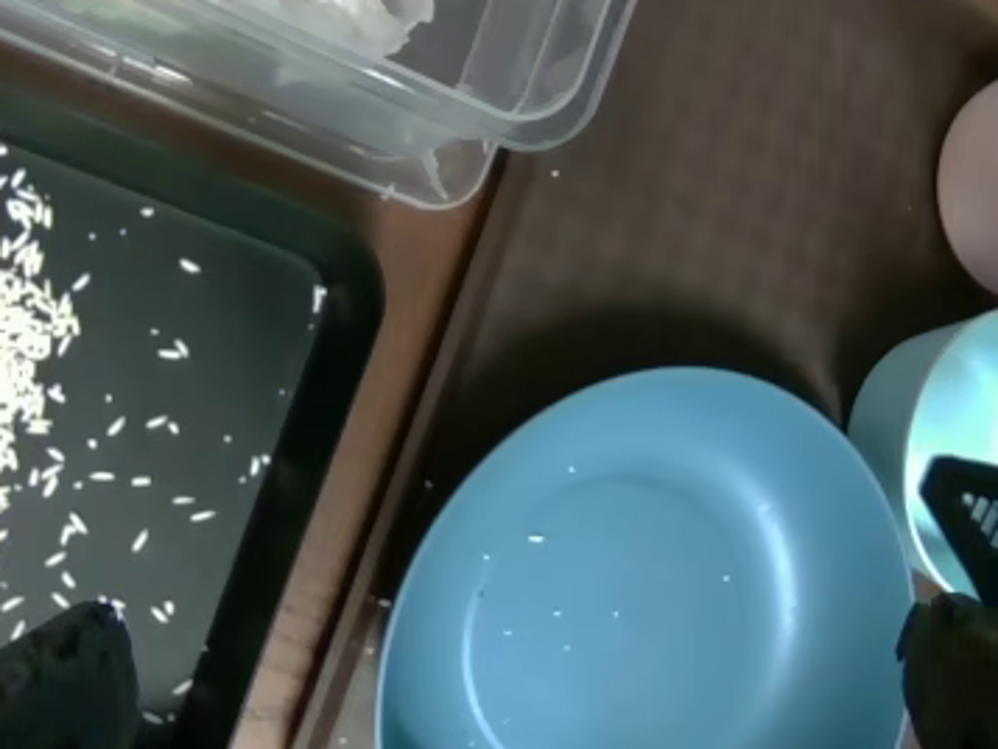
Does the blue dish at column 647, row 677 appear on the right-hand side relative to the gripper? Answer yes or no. Yes
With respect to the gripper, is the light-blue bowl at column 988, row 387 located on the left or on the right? Right
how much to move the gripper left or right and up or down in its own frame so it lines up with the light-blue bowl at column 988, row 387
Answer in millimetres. Right: 204 mm; down: 121 mm
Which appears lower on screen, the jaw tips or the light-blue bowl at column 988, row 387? The jaw tips
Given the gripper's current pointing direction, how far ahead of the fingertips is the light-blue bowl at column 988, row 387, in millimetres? 268 mm
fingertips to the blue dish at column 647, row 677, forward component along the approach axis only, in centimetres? 17.5 cm
